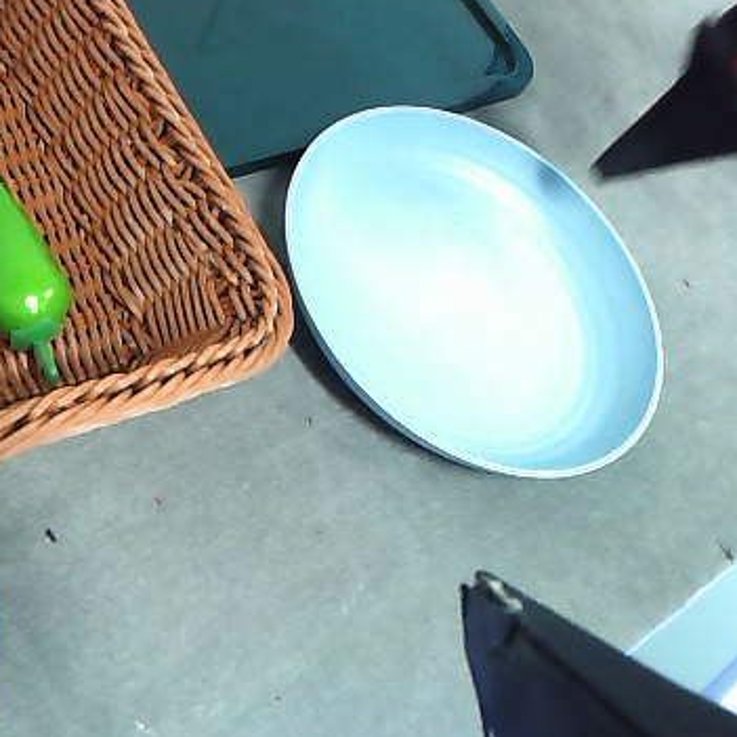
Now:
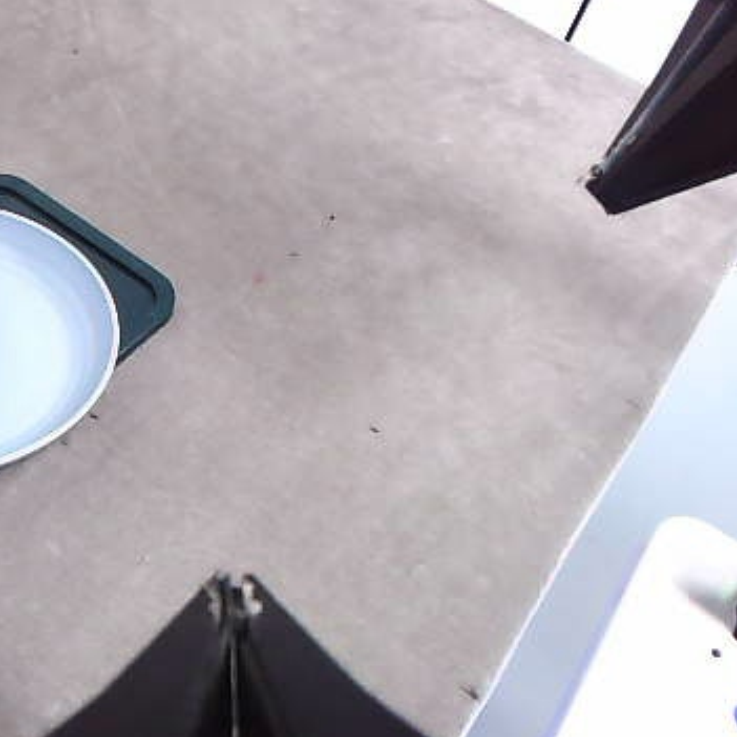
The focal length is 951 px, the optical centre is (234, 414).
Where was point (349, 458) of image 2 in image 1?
[659, 295]
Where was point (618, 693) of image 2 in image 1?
out of view
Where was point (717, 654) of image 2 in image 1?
out of view
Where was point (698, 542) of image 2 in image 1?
out of view
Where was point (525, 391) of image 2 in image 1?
out of view
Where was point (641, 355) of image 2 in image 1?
out of view
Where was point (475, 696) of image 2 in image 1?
[731, 555]
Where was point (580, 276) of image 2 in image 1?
out of view
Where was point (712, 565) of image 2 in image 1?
out of view
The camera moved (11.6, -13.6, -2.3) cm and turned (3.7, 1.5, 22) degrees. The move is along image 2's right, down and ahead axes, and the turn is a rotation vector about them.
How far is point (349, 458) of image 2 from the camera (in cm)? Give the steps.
Match in image 1: (659, 295)
Lens distortion: small
With the camera's turn undone = (659, 295) rotated by (-3.7, -1.5, -22) degrees = (563, 214)
Parallax in y = 214 - 458 = -244 px
Pixels from centre = 214 - 414 = -200 px
Depth = (focal length * move down - pixels from centre * move ahead) / parallax = (951 * (-13.6) - (-200) * (-2.3)) / (-244) = (-12933.6 - 460) / (-244) = -13393.6 / (-244) = 54.9 cm
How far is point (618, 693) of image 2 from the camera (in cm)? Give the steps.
Match in image 1: out of view, so can't triangulate
Estimated depth: about 49.8 cm
